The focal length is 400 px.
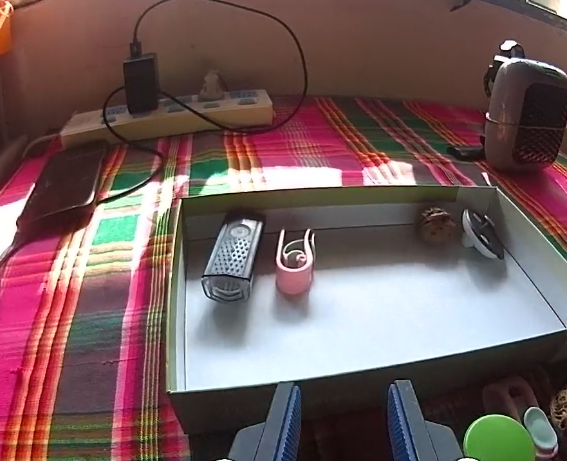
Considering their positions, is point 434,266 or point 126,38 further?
point 126,38

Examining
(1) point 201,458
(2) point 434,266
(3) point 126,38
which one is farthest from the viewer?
(3) point 126,38

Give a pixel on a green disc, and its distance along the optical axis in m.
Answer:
(499, 447), 0.122 m

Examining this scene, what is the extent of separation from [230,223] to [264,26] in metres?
0.381

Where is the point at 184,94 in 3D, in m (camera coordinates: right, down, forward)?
(-0.146, -0.197, 0.539)

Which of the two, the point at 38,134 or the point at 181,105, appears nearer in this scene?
the point at 181,105

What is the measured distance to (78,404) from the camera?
0.169 metres

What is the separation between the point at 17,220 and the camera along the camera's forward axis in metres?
0.283

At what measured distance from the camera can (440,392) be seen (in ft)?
0.558

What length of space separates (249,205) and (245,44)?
35.5cm

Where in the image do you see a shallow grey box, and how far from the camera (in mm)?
(375, 319), 217 mm

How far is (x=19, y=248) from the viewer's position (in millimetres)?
269

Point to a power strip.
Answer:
(176, 116)

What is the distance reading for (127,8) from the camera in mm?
456

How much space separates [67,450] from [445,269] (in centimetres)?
25.2

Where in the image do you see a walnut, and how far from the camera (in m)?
[437, 223], 0.263 m

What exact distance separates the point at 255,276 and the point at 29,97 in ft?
1.640

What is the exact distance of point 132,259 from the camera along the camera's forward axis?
26.0 cm

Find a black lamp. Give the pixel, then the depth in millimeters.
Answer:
[232,257], 222 millimeters

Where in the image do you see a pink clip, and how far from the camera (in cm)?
(295, 261), 24.3 cm

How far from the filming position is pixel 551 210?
1.105ft

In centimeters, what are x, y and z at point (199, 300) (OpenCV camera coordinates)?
(-5.0, 3.9, 22.5)

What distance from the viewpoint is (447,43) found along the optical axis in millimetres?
537
